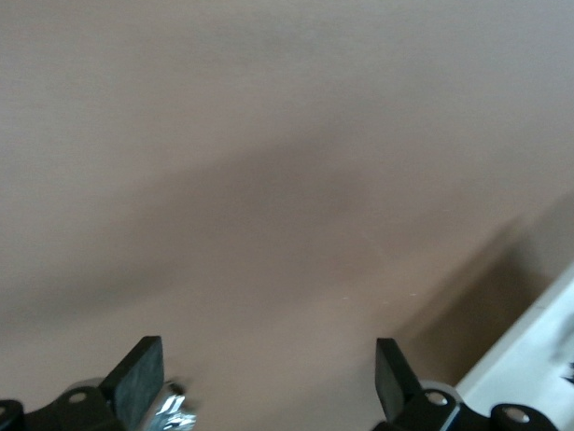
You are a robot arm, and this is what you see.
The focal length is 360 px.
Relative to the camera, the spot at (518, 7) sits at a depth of 12.4 in.
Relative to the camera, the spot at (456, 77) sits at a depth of 12.4 in.
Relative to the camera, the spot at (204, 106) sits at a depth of 9.6 in.
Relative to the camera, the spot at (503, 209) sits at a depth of 15.7 in.
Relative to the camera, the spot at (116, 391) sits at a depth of 4.5 in.
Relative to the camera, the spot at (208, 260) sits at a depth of 11.1 in.
